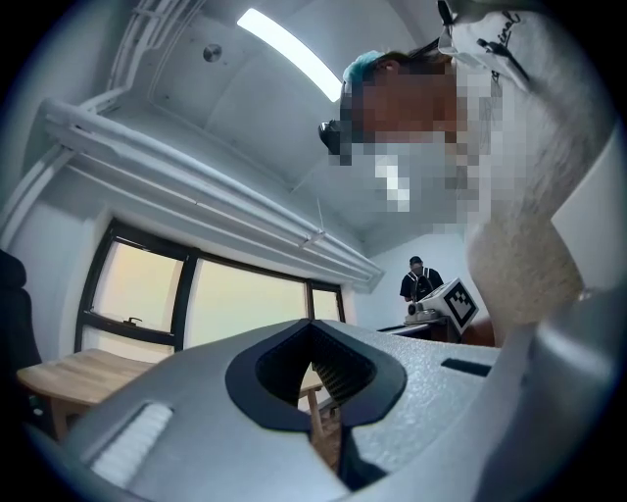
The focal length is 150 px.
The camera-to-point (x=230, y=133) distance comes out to 1.65 m.
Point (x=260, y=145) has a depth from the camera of 1.89 m.
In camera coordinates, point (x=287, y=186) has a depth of 2.42 m.
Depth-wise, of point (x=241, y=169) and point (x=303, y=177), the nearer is point (x=241, y=169).
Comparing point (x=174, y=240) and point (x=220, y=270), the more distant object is point (x=220, y=270).
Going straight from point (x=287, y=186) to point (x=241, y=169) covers 0.83 m.
